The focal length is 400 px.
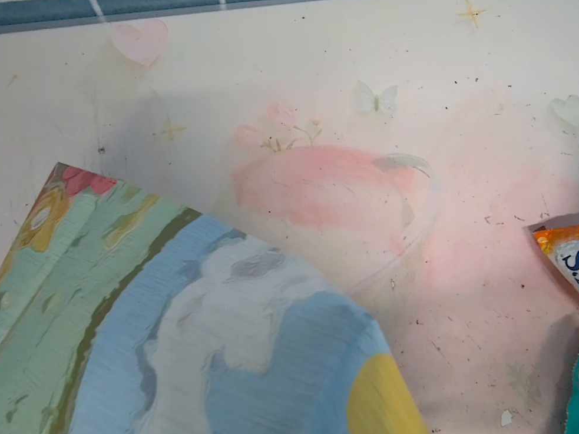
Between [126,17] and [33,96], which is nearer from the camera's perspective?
[33,96]

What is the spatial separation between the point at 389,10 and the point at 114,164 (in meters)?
0.308

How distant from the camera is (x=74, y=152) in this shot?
366mm

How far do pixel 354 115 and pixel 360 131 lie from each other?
0.017 meters

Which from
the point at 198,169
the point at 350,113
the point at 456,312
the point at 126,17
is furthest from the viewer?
the point at 126,17

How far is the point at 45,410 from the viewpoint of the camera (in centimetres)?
12.6

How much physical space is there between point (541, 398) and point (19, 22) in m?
0.587

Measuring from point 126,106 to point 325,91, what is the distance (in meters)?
0.185

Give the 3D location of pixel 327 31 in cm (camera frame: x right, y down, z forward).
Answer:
(3.9, -17.1, 41.7)

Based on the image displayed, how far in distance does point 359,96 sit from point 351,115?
0.022 meters

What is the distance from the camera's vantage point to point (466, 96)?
40.0cm

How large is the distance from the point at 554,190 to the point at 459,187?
9.4 cm

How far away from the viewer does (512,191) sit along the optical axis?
369mm

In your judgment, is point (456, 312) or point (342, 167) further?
point (342, 167)

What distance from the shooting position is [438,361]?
12.46 inches

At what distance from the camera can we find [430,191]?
1.201 ft

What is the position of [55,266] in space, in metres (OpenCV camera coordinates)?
(-0.097, 0.020, 0.169)

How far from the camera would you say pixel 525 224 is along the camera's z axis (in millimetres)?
359

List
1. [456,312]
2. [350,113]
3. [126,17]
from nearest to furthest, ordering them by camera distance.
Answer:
1. [456,312]
2. [350,113]
3. [126,17]

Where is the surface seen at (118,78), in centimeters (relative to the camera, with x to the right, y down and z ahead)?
(-15.9, -11.8, 39.2)

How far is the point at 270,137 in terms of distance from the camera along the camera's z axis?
37.7cm

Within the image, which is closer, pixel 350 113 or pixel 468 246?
pixel 468 246

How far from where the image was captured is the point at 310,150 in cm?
37.5
